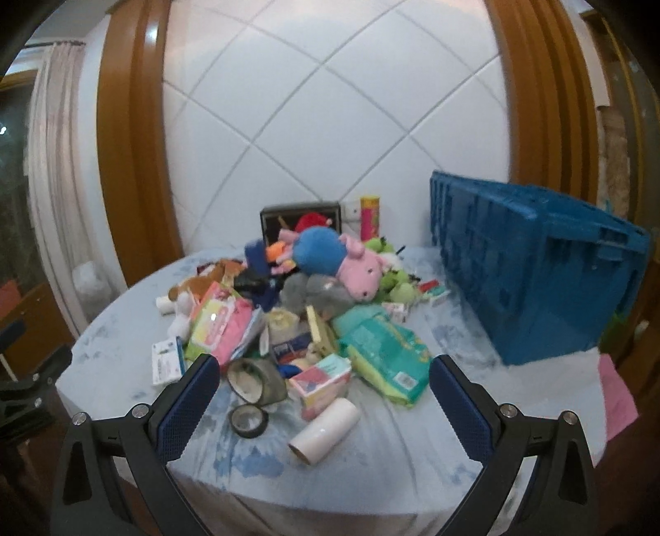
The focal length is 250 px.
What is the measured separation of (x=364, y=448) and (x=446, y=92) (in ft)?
3.56

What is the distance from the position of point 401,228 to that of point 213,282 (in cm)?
71.5

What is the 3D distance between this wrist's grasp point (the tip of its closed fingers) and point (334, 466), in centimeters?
24.5

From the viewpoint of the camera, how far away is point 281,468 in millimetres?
266

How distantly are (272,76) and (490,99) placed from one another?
858 millimetres

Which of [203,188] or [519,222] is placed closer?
[519,222]

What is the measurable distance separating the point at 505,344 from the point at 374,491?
332mm

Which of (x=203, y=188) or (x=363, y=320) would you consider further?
(x=203, y=188)

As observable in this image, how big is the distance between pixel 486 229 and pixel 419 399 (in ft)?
1.01

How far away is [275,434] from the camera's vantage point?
0.32m

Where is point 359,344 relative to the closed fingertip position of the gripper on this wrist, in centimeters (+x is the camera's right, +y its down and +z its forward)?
(5.1, 6.0, 25.0)

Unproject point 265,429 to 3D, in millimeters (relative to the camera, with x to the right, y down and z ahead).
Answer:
(-88, 217, 322)

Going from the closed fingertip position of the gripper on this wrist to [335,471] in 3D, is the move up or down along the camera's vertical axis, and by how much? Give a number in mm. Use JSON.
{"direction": "down", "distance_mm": 207}

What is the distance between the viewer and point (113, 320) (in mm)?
590

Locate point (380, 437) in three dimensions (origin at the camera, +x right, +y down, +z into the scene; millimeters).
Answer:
(78, 216, 300)

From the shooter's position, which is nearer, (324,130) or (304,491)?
(304,491)

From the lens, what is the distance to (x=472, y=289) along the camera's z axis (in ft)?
1.50

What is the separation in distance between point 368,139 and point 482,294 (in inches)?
27.07

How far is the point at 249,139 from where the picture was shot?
86.0 centimetres

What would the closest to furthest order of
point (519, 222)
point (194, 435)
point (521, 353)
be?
point (519, 222), point (194, 435), point (521, 353)

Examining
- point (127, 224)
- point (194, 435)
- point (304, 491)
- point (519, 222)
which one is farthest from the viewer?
point (127, 224)

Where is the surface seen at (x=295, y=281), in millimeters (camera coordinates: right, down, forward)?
(-56, -1, 477)

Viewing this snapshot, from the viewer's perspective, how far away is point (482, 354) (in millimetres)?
409

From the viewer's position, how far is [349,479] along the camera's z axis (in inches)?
9.73

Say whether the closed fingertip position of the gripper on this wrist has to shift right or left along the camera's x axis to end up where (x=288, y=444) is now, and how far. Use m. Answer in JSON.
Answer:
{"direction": "left", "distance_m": 0.052}

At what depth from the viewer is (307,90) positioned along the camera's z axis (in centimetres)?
74.7

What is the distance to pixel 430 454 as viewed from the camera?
26.1cm
